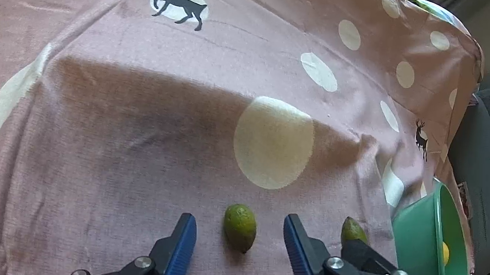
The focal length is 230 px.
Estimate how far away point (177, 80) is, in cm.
12.5
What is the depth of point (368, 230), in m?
0.164
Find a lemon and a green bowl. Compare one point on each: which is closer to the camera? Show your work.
Lemon: at (239, 220), depth ≈ 12.6 cm
Green bowl: at (428, 223), depth ≈ 14.8 cm
Comparison: 12.6 < 14.8
Answer: lemon
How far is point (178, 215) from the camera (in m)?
0.122
